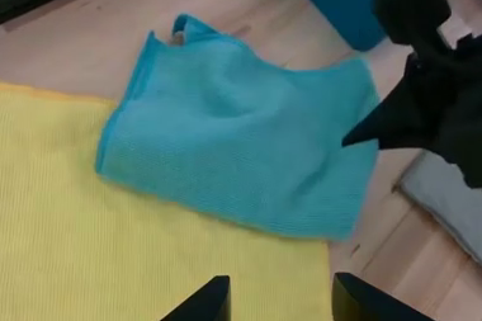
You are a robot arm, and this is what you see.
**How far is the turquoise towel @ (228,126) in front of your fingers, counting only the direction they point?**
205 mm

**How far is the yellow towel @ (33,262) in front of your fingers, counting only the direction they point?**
141 mm

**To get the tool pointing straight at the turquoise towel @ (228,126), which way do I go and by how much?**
left by 20 mm and up by 19 mm

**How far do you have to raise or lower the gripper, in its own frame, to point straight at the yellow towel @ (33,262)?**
down by 58 mm

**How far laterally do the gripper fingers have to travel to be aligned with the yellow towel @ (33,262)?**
left by 144 mm

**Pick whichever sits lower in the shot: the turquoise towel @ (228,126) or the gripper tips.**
the gripper tips

